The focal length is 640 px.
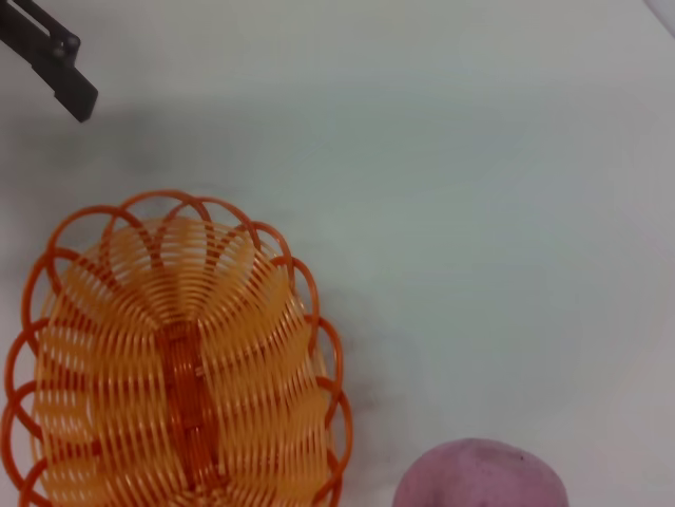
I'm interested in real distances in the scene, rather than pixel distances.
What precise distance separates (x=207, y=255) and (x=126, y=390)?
0.226 ft

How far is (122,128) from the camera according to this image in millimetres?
362

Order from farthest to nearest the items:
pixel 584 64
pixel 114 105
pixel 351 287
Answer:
pixel 584 64
pixel 114 105
pixel 351 287

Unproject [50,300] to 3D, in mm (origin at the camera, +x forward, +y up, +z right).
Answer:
(266, -19, -121)

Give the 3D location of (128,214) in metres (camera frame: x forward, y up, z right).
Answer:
(0.284, 0.018, -0.096)

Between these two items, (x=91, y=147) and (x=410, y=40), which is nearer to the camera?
(x=91, y=147)

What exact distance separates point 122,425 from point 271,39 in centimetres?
26.0

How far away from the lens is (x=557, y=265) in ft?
1.088

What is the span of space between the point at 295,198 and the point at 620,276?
0.570 ft

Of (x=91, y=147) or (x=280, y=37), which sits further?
(x=280, y=37)

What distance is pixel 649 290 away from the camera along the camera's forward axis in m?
0.327

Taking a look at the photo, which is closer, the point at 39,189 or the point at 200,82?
the point at 39,189

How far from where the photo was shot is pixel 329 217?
0.339 meters

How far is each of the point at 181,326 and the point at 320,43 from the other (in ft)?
0.711

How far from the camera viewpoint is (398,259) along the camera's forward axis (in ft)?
1.073

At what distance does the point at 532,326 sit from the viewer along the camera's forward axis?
31.1 cm

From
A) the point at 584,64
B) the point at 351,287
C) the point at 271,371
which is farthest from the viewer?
the point at 584,64

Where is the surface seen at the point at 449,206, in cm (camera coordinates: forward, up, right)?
(34.8, 2.7, 5.8)

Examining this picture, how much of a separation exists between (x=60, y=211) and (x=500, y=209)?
0.757ft

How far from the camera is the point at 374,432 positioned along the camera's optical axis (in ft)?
0.911

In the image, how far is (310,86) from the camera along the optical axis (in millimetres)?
391

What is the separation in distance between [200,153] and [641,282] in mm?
244

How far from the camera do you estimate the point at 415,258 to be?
0.328 meters
